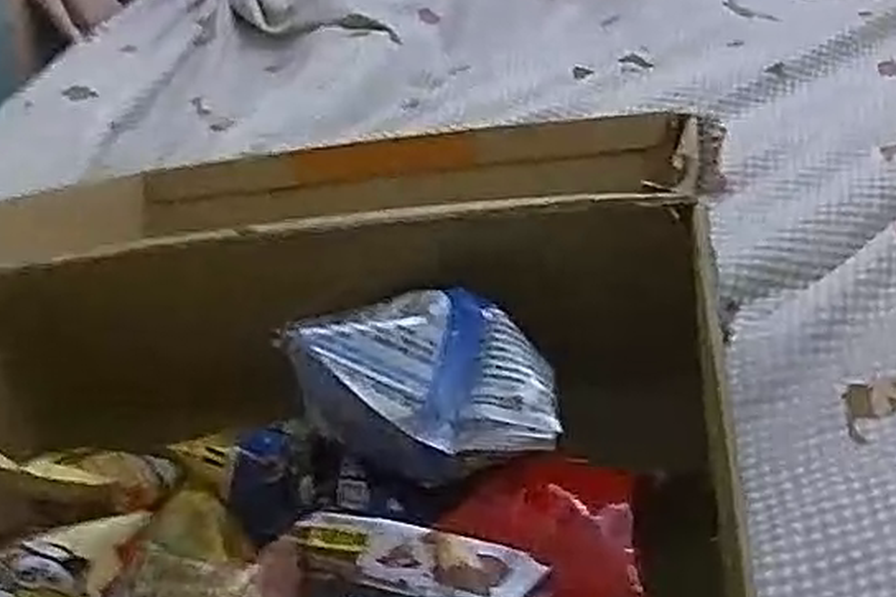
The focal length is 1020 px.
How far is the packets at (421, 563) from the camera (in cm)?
30.9
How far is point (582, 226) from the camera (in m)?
0.331
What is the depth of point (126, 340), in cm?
39.0
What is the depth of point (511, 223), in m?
0.332
